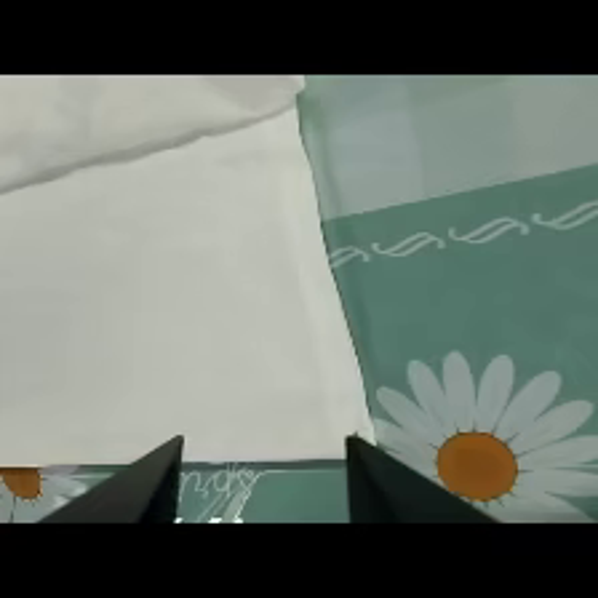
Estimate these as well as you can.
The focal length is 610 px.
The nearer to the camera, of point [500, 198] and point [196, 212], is point [500, 198].
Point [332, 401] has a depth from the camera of 13.2 in.
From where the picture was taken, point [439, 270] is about 11.6 in away.
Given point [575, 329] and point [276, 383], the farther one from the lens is point [276, 383].
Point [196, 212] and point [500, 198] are 6.1 in apart.
